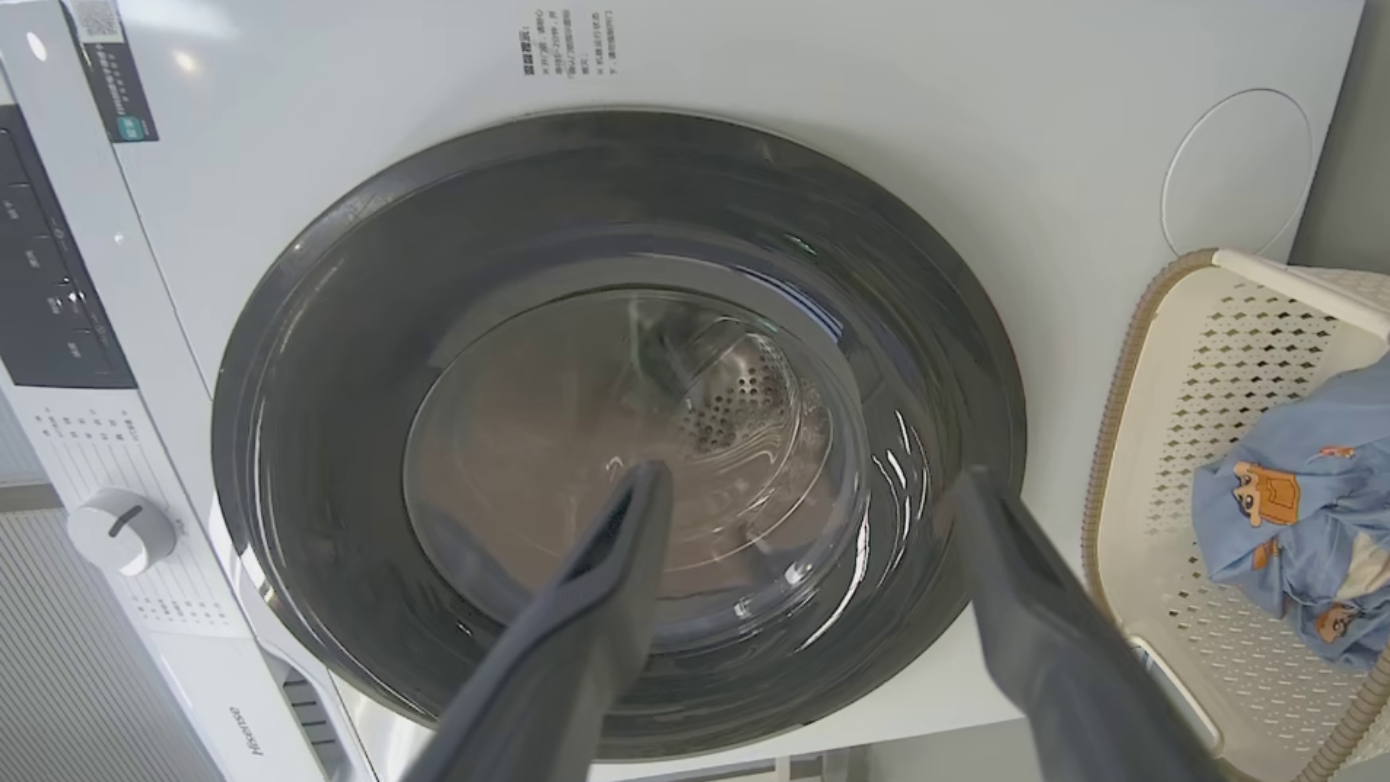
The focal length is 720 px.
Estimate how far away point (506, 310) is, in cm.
37.2
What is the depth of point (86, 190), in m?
0.334
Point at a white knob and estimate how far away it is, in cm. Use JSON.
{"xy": [124, 530], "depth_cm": 40.0}
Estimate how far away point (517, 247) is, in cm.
34.2
